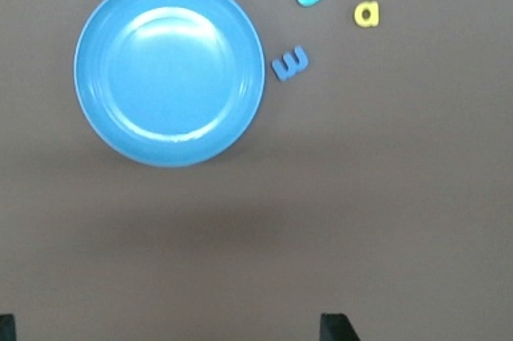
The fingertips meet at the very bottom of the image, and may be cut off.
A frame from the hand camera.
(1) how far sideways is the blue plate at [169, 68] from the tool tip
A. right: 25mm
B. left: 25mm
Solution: B.
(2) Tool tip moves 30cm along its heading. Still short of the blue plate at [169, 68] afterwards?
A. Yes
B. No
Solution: A.
